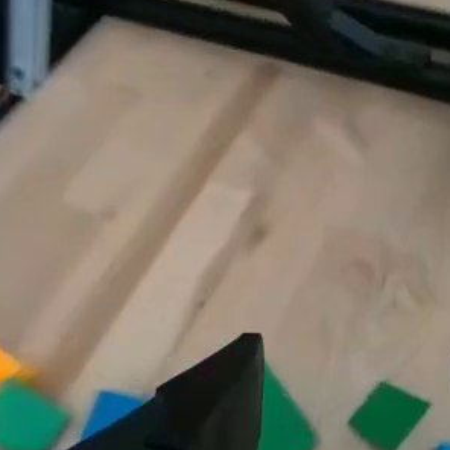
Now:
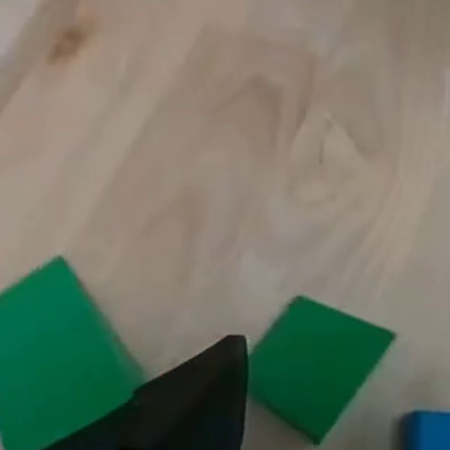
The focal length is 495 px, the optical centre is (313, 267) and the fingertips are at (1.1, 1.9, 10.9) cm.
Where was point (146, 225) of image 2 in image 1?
[303, 340]
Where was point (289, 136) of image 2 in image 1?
[377, 292]
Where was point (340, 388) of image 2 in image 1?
[400, 430]
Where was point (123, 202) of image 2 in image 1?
[290, 328]
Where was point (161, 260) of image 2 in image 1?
[311, 360]
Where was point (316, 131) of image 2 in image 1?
[392, 289]
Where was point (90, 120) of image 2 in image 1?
[271, 281]
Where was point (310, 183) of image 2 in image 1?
[389, 318]
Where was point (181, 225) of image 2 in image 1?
[321, 340]
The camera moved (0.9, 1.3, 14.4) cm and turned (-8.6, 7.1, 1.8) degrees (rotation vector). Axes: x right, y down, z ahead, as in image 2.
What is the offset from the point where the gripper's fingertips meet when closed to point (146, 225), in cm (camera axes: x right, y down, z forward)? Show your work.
Same point in image 1: (303, 340)
Lens distortion: small
With the camera's turn undone = (303, 340) rotated by (8.6, -7.1, -1.8) degrees = (243, 267)
Disparity in x = 243 - 146 = 97 px
Pixels from centre = 243 - 313 = -70 px
Depth = (focal length · move right - pixels from centre · move ahead) / disparity = (495 · 0.9 - (-70) · 14.4) / 97 = (445.5 - (-1008)) / 97 = 1453.5 / 97 = 15.0 cm
Right of the camera = (x - centre x) · depth / focal length = (146 - 313) · 15.0 / 495 = -5.1 cm
Down from the camera = (y - centre y) · depth / focal length = (225 - 267) · 15.0 / 495 = -1.3 cm
From the fingertips = (right, down, depth) - fingertips = (-5.1, -1.3, 15.0) - (1.1, 1.9, 10.9) = (-6.2, -3.2, 4.1) cm
Is that point where the fingertips would close? no
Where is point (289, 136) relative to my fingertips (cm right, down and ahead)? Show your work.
Same point in image 1: (377, 292)
Lens distortion: small
With the camera's turn undone = (377, 292) rotated by (8.6, -7.1, -1.8) degrees = (315, 216)
Disparity in y = 216 - 136 = 80 px
Pixels from centre = 216 - 267 = -51 px
Depth = (focal length · move down - pixels from centre · move ahead) / disparity = (495 · 1.3 - (-51) · 14.4) / 80 = (643.5 - (-734.4)) / 80 = 1377.9 / 80 = 17.2 cm
Right of the camera = (x - centre x) · depth / focal length = (289 - 313) · 17.2 / 495 = -0.8 cm
Down from the camera = (y - centre y) · depth / focal length = (136 - 267) · 17.2 / 495 = -4.6 cm
From the fingertips = (right, down, depth) - fingertips = (-0.8, -4.6, 17.2) - (1.1, 1.9, 10.9) = (-1.9, -6.5, 6.3) cm
Is that point where the fingertips would close? no
